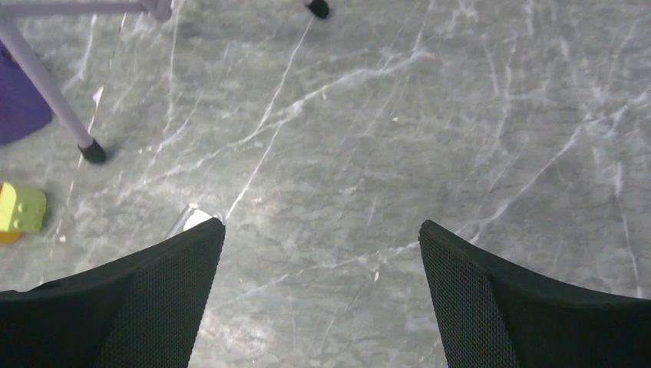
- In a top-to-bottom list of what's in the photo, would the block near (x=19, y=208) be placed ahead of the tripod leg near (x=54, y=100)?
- No.
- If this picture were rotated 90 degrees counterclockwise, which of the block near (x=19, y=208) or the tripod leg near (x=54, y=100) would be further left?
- The tripod leg.
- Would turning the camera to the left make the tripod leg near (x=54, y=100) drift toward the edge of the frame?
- No.
